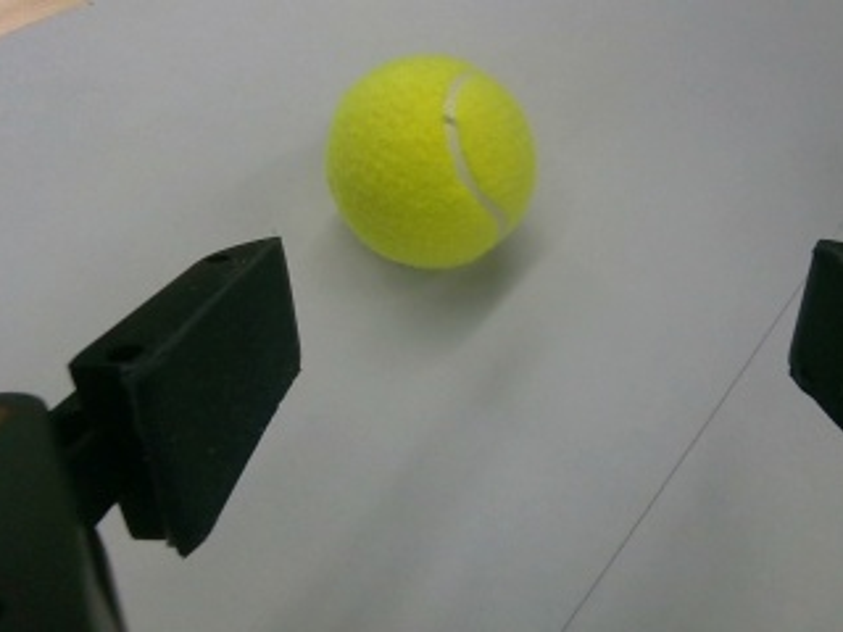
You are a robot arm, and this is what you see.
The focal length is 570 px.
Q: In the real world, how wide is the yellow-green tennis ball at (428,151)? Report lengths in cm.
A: I'd say 6.0 centimeters.
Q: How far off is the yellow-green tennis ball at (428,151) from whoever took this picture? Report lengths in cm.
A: I'd estimate 15.4 centimeters.
